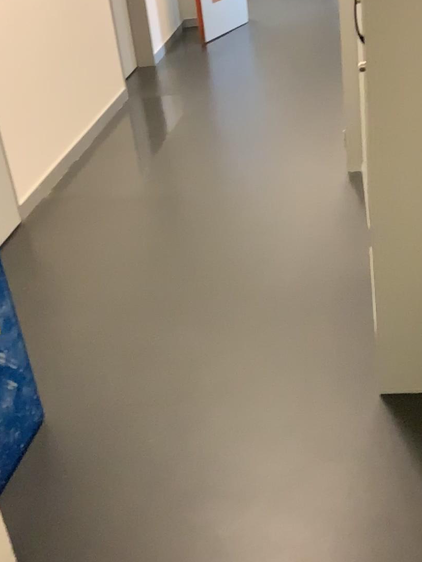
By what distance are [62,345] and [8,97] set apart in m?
1.67

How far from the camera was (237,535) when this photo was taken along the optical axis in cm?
200

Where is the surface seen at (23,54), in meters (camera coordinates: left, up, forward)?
(0.96, 1.16, 4.36)

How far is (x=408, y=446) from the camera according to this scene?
2.25m

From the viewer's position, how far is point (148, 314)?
3.13m

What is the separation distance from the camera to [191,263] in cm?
348

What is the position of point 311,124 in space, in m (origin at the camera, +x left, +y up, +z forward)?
(-0.61, 0.94, 5.05)

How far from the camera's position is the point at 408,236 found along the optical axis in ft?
7.33

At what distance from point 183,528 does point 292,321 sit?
3.49 feet

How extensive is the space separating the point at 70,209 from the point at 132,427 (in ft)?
6.55

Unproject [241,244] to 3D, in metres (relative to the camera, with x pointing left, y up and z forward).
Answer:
(-0.13, 0.16, 3.60)

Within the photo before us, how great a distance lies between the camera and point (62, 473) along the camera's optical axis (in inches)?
91.1

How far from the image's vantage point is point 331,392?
2.52m

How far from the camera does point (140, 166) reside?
469 centimetres

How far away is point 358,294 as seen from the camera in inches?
120
